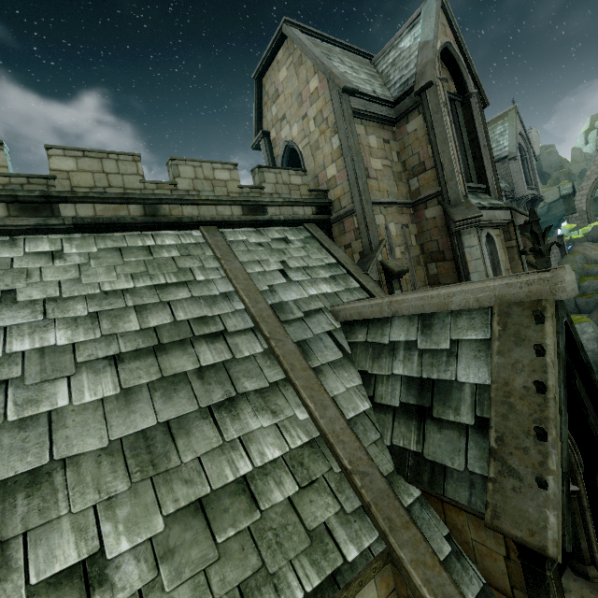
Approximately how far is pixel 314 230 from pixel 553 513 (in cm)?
998

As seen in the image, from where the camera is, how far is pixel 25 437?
4.35 m

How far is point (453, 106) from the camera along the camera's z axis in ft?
42.4

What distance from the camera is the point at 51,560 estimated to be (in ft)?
11.6

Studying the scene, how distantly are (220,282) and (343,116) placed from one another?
7759 mm

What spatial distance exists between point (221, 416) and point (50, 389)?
281 centimetres

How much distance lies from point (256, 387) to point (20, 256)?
6.17 meters

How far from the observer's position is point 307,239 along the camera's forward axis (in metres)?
11.2

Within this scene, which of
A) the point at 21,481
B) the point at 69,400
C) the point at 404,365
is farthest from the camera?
the point at 404,365

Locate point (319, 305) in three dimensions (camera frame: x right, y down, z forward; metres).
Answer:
(0.57, 0.17, 8.48)

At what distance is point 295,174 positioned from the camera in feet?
38.7

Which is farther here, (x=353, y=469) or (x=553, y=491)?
(x=353, y=469)

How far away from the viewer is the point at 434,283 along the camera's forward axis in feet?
40.5

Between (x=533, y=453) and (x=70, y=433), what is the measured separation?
21.5 ft

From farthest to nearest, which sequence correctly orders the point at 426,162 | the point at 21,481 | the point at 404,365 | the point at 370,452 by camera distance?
the point at 426,162
the point at 404,365
the point at 370,452
the point at 21,481

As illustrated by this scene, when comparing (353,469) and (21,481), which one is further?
(353,469)

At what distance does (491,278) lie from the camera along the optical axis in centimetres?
493

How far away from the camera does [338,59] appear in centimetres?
1284

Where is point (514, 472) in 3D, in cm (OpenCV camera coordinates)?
(286, 230, 397)

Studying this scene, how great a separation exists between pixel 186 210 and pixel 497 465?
955 cm

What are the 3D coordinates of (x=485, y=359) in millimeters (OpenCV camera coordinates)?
(2995, 968, 4805)

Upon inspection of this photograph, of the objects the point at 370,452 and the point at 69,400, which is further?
the point at 370,452

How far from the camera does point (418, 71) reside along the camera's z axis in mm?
11453
